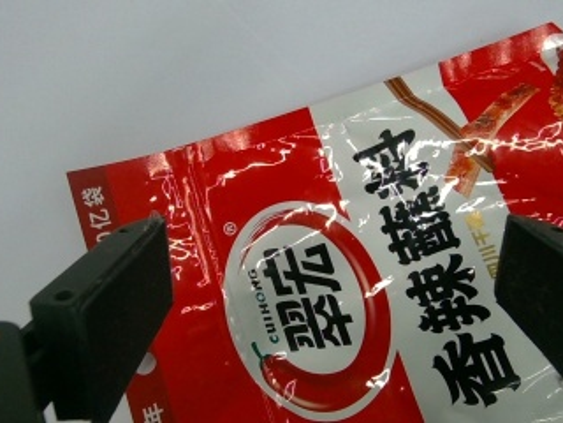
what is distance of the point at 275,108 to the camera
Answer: 0.176m
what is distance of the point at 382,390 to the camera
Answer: 0.144m
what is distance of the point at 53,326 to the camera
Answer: 0.062m
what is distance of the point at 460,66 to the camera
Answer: 0.158m
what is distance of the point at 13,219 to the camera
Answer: 0.175m
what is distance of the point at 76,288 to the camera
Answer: 0.065m
